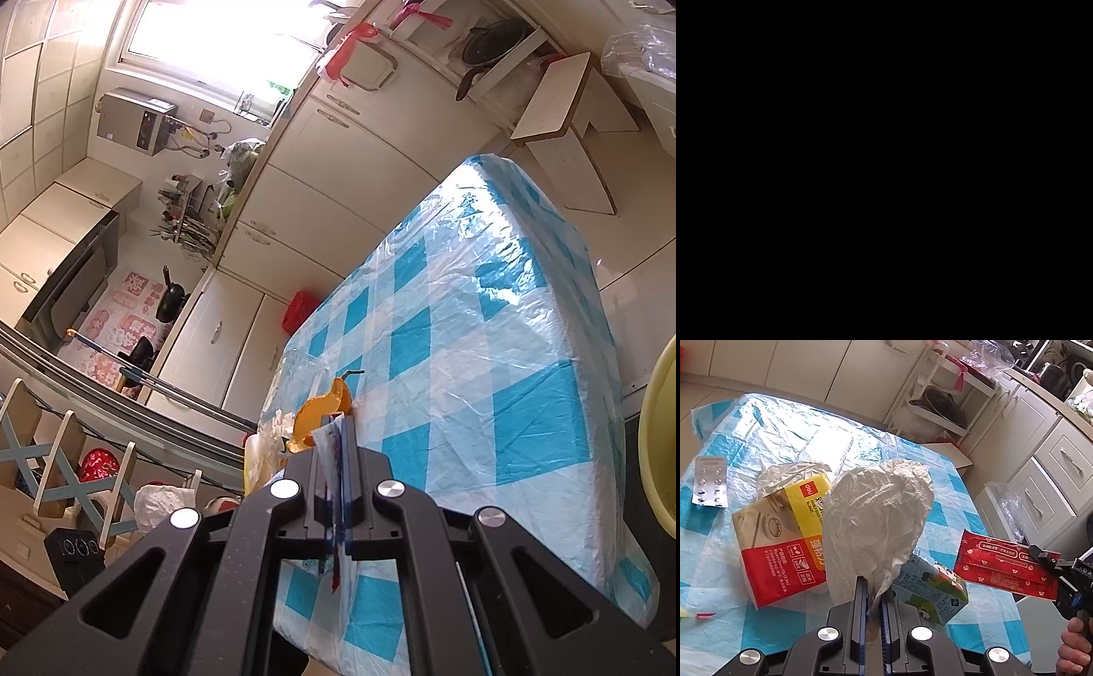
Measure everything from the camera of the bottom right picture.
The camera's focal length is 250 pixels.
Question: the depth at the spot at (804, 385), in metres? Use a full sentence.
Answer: The spot at (804, 385) is at a depth of 1.234 metres.

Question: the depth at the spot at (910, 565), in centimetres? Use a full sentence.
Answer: The camera is separated from the spot at (910, 565) by 24.3 centimetres.

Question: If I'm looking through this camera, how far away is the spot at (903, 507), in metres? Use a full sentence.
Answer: Relative to the camera, the spot at (903, 507) sits at a depth of 0.104 metres.

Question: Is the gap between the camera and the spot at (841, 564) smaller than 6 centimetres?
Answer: No.

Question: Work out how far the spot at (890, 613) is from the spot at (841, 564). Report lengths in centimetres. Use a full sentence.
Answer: The actual distance between the spot at (890, 613) and the spot at (841, 564) is close to 3.3 centimetres.

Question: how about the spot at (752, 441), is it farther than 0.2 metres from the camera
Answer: Yes.

